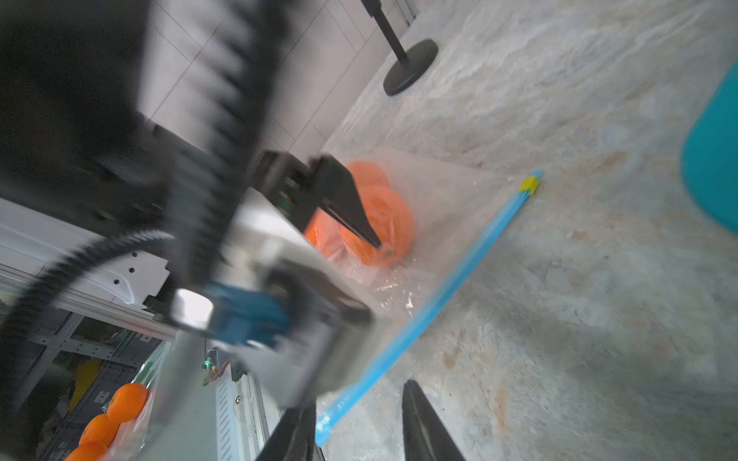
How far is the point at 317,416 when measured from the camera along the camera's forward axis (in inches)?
10.21

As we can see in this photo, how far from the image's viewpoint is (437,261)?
10.07 inches

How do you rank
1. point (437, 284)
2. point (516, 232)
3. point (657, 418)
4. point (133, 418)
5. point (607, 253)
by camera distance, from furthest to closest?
1. point (133, 418)
2. point (437, 284)
3. point (516, 232)
4. point (607, 253)
5. point (657, 418)

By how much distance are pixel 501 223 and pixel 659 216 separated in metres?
0.091

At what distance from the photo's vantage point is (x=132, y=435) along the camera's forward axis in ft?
1.815

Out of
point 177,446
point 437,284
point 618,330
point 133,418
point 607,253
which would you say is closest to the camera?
point 618,330

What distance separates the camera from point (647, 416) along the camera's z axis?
0.128 meters

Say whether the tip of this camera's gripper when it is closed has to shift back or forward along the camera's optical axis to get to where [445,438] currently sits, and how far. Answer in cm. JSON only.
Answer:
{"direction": "back", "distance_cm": 2.9}

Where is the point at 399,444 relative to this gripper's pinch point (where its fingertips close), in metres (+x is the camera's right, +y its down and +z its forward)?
(0.031, 0.092, 0.101)

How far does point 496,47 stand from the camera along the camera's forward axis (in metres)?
0.365

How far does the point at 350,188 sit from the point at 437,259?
0.121 m

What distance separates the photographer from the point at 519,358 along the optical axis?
0.570 ft

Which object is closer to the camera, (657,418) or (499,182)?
(657,418)

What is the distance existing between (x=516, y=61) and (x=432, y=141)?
0.424ft

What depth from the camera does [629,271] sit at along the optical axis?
15.8 centimetres

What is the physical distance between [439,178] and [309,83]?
537 mm

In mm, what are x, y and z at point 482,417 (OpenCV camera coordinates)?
(83, 107, 171)

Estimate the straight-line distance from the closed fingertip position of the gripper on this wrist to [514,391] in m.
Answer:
0.129

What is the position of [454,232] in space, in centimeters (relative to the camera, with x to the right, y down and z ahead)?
(9.7, -1.0, 25.9)

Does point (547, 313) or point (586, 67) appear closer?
point (547, 313)

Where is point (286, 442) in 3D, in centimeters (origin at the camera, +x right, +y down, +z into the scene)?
(-1.8, 4.7, 6.6)

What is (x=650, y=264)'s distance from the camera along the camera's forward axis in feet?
0.502

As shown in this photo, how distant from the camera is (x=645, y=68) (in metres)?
0.211

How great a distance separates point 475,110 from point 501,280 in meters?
0.226

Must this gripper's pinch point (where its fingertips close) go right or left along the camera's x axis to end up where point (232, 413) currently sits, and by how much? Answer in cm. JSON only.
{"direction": "left", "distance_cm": 17.2}

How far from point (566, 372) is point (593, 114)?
203 millimetres

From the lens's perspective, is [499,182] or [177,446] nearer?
[499,182]
